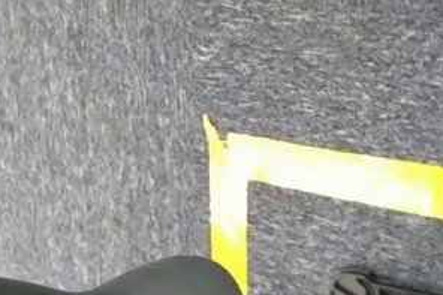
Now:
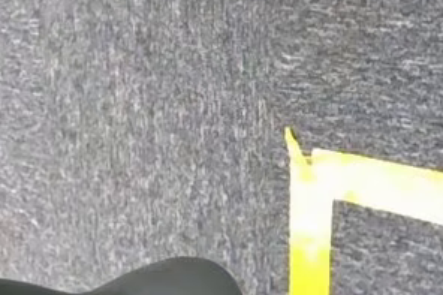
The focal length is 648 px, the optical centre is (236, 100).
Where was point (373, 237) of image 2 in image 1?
[283, 213]
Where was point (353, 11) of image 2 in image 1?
[259, 6]
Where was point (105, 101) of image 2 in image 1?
[41, 94]
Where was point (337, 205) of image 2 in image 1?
[251, 185]
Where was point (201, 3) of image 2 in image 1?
[126, 1]
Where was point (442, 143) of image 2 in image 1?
[338, 124]
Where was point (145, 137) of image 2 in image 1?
[79, 127]
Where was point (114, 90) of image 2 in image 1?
[49, 84]
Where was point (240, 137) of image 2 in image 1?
[163, 124]
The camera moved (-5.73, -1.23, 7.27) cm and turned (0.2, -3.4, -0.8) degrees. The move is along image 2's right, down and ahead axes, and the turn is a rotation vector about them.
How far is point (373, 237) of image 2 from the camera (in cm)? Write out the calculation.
Match in image 1: (283, 213)
Lens distortion: small
Without the rotation = (283, 213) rotated by (-0.2, 3.4, 0.8) degrees = (320, 217)
Parallax in x = 320 - 373 = -53 px
Pixels from centre = 320 - 236 = 84 px
Depth = (focal length * move right - pixels from centre * move ahead) / parallax = (648 * (-5.73) - 84 * 7.27) / (-53) = (-3713.04 - 610.68) / (-53) = -4323.72 / (-53) = 81.6 cm
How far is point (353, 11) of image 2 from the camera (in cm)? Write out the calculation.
Match in image 1: (259, 6)
Lens distortion: small
Without the rotation = (259, 6) rotated by (-0.2, 3.4, 0.8) degrees = (299, 9)
Parallax in x = 299 - 353 = -54 px
Pixels from centre = 299 - 236 = 63 px
Depth = (focal length * move right - pixels from centre * move ahead) / parallax = (648 * (-5.73) - 63 * 7.27) / (-54) = (-3713.04 - 458.01) / (-54) = -4171.05 / (-54) = 77.2 cm
